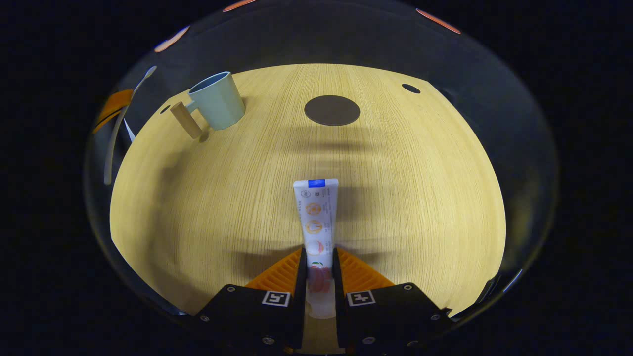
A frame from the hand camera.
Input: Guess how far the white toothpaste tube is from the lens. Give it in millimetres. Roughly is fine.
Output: 112
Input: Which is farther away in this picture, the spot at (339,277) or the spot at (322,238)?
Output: spot at (322,238)
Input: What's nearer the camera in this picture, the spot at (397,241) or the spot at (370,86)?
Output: spot at (397,241)
